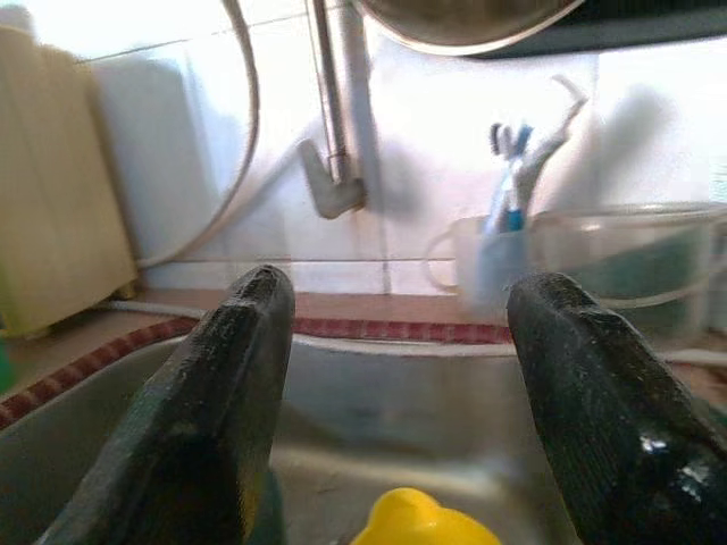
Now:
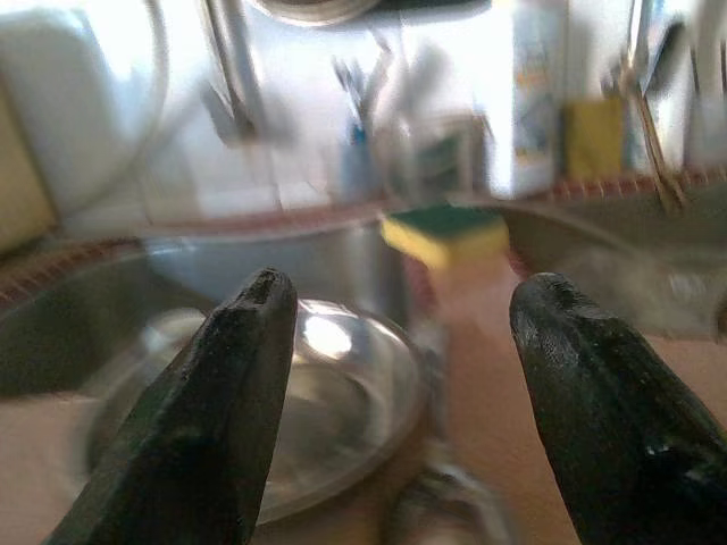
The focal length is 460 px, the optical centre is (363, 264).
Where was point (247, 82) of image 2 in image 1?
[362, 130]
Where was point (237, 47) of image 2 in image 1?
[355, 84]
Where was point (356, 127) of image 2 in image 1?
[508, 207]
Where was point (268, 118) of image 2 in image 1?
[386, 180]
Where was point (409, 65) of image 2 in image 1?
[605, 118]
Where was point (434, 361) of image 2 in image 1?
out of view
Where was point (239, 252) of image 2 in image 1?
[322, 361]
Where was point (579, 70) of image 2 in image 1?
out of view
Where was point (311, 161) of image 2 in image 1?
[438, 241]
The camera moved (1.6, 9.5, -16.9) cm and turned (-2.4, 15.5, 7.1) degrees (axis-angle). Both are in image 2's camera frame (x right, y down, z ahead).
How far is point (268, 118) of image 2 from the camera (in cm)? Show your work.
Match in image 1: (386, 180)
Lens distortion: small
With the camera's turn undone = (386, 180) rotated by (2.4, -15.5, -7.1) degrees = (247, 163)
Shift in y = 163 - 118 = 45 px
Pixels from centre = 163 - 264 = -101 px
Depth = (focal length * move down - pixels from centre * move ahead) / shift = (460 * 9.5 - (-101) * (-16.9)) / 45 = (4370 - 1706.9) / 45 = 2663.1 / 45 = 59.2 cm
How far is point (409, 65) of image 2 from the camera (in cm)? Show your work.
Match in image 1: (605, 118)
Lens distortion: small
With the camera's turn undone = (605, 118) rotated by (2.4, -15.5, -7.1) degrees = (447, 91)
Shift in x = 447 - 409 = 38 px
Pixels from centre = 447 - 363 = 84 px
Depth = (focal length * move right - pixels from centre * move ahead) / shift = (460 * 1.6 - 84 * (-16.9)) / 38 = (736 - (-1419.6)) / 38 = 2155.6 / 38 = 56.7 cm
